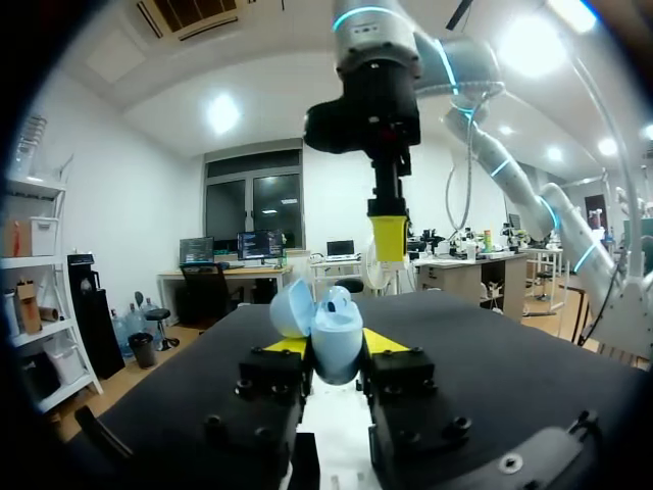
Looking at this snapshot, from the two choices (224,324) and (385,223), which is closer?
(385,223)

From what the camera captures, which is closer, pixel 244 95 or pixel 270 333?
pixel 270 333

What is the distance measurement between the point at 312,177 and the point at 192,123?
5.855 ft

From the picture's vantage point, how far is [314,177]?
2.77 metres

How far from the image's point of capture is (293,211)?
2.87 meters

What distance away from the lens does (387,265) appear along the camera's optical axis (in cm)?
120.8

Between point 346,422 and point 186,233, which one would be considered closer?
point 346,422

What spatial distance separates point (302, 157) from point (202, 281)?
2093mm

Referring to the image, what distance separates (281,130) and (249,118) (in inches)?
19.50

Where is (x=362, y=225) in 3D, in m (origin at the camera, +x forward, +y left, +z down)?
(2.757, -0.346, -0.314)

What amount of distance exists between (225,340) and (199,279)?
1501 mm

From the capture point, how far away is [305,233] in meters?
2.76

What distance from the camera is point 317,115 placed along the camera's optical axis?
16.8cm

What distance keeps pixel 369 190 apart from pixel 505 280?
6.550 feet

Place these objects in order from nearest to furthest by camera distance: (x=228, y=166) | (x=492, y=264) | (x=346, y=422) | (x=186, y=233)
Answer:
(x=346, y=422) → (x=492, y=264) → (x=186, y=233) → (x=228, y=166)

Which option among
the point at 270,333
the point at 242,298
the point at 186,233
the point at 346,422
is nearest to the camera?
the point at 346,422

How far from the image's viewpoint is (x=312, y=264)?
2198 millimetres

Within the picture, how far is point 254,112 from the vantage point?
197.2 cm

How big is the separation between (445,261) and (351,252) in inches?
50.29

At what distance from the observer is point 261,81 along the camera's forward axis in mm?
1469

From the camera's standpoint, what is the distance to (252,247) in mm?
2349

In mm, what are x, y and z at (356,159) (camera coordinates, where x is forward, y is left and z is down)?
(2778, -284, -1237)

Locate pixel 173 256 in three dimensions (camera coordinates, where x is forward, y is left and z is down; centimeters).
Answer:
(225.7, 215.0, 9.8)
